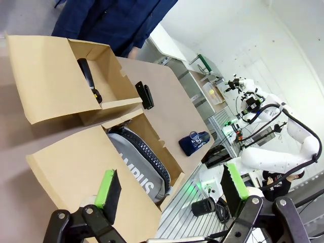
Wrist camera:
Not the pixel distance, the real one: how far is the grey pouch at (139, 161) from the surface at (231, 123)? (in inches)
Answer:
76.5 inches
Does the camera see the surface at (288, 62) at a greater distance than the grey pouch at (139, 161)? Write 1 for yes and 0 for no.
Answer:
1
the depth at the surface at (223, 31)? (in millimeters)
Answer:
3144 millimeters
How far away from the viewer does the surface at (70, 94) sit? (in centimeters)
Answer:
35.8 centimeters
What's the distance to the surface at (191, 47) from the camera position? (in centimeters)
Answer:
345.3 centimeters
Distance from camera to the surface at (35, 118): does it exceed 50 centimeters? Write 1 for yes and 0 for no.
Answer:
0
